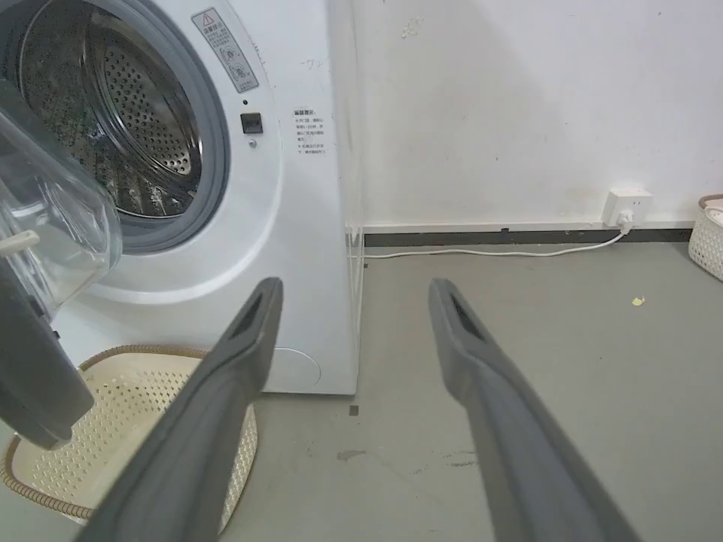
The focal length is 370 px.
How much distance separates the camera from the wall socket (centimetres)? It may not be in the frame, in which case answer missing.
96.8 centimeters
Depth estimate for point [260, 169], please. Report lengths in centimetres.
43.5 centimeters
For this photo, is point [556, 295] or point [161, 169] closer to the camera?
point [161, 169]
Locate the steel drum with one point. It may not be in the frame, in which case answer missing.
[123, 113]
